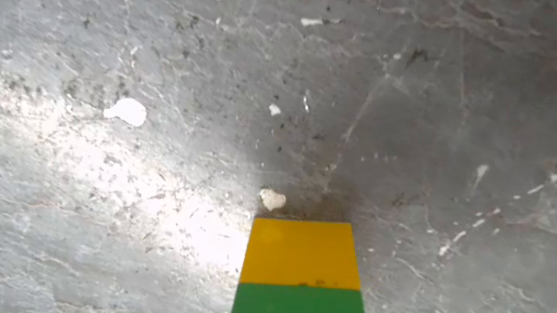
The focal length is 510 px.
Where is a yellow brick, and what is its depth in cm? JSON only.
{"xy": [298, 250], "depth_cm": 14.7}
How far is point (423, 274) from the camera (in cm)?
17.1
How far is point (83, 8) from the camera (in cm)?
14.7
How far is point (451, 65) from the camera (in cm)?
14.7
